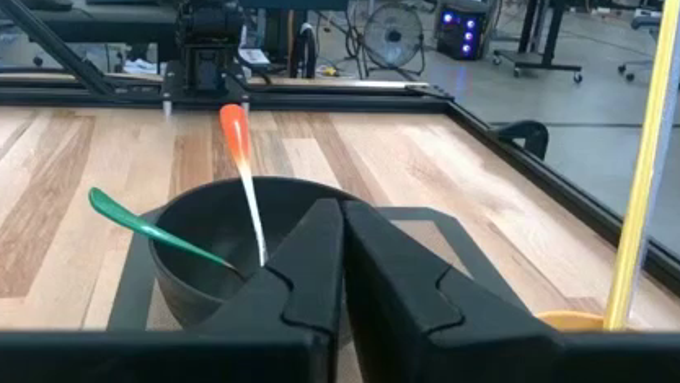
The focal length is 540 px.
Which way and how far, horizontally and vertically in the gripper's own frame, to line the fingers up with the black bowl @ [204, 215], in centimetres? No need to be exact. 7 to the left and 13 down
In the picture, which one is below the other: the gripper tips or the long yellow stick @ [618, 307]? the long yellow stick @ [618, 307]
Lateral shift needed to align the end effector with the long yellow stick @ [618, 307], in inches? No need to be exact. 5 to the right
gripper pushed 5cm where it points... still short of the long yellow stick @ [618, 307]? yes
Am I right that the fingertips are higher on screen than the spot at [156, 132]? no
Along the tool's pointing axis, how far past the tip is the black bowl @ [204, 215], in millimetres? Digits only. 229
